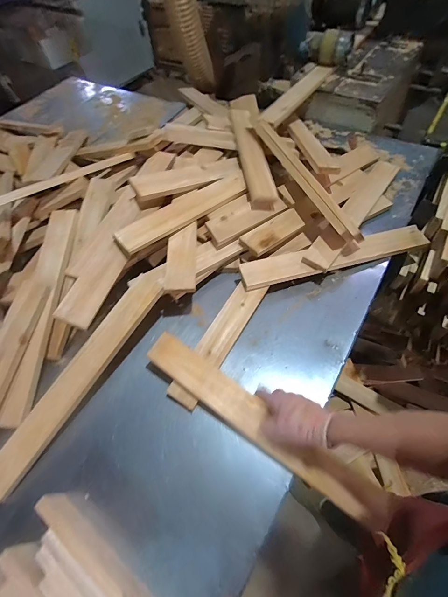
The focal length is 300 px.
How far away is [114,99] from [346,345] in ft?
5.776

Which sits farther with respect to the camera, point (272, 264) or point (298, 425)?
point (272, 264)

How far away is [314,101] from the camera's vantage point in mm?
1224

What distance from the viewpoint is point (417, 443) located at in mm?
369

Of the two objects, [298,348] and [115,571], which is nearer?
[115,571]

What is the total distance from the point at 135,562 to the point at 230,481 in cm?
19.7

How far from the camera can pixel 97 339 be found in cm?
64.7

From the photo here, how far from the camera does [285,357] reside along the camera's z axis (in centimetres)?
67.9

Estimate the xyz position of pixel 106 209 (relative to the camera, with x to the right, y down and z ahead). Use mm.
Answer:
(-317, -239, 804)

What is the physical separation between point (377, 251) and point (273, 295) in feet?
1.054

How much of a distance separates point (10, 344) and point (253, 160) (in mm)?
791

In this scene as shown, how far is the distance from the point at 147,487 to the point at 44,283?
1.689 ft

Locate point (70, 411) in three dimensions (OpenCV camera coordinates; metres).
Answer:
(-0.306, 0.225, 0.595)

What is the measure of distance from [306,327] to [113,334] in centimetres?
44.1

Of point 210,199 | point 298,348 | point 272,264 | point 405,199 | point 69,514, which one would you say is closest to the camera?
point 69,514

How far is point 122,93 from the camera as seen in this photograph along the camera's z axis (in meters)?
1.669

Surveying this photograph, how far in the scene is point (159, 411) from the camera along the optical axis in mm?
626

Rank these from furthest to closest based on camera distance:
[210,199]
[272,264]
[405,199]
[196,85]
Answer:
[196,85], [405,199], [210,199], [272,264]

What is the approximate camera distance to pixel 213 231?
774 millimetres

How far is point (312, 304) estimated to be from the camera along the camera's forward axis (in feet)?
2.458

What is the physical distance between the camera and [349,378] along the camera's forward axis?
127.2 cm

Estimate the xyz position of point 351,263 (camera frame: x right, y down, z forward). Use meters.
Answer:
(0.342, -0.095, 0.802)

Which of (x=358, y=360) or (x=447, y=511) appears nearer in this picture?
(x=447, y=511)
